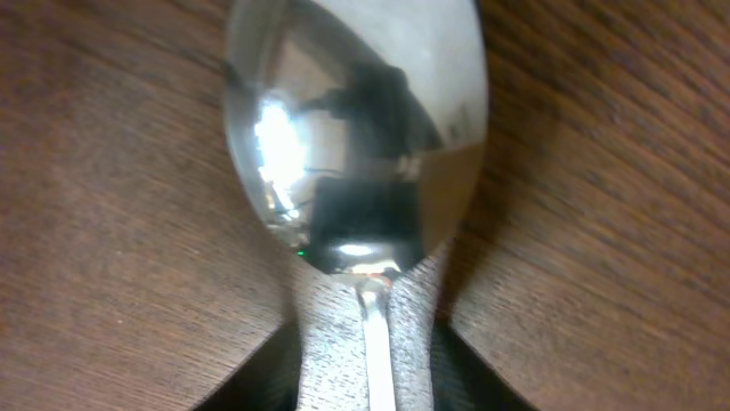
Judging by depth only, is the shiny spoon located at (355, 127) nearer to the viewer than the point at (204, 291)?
yes

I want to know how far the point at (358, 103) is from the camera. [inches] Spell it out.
two inches

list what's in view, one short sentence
A shiny metal spoon on a brown speckled wood-look surface, with two dark gripper fingertips at the bottom edge.

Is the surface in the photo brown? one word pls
Yes

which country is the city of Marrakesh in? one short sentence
Marrakesh is in Morocco.

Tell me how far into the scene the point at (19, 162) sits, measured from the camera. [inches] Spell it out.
three inches

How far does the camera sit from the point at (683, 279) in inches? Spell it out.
three inches

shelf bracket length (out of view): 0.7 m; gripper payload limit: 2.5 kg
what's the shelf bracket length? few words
0.7 m

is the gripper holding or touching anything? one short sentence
The blurry fingertips are on either side of the spoon's handle, but no clear contact is visible.

